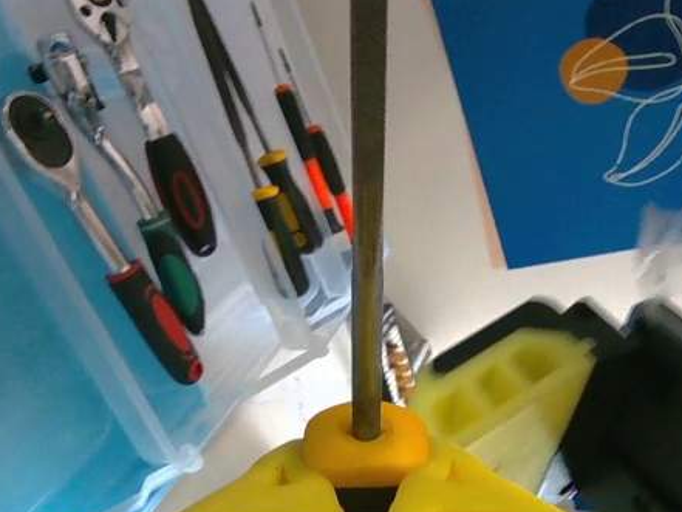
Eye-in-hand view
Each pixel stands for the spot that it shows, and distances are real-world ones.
The Euclidean distance from point 542,64 to point 515,381 measures 52.5cm.
Seen from the camera, point 13,412 lies at a depth of 30.4cm.
In this image, the depth of point 650,132 is roughly 57.8cm.
When point 542,64 and point 293,252 are compared by camera distance, the farther is point 542,64.
Point 515,381 appears at a camera distance of 14.3cm.
Point 642,492 appears at a camera distance of 16.0cm.
